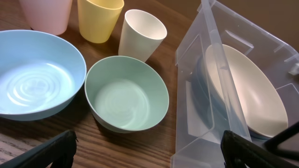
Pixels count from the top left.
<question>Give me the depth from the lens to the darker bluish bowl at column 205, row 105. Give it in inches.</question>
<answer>approximately 7.7 inches</answer>
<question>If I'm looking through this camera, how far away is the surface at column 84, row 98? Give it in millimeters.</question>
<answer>approximately 221 millimeters</answer>
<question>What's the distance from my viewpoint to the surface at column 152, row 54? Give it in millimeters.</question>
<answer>approximately 344 millimeters</answer>
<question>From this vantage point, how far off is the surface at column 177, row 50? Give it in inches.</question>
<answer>approximately 15.0 inches</answer>
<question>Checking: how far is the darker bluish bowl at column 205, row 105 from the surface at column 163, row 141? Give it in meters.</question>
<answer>approximately 0.087 meters</answer>
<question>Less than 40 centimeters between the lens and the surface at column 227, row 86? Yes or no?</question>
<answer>yes</answer>
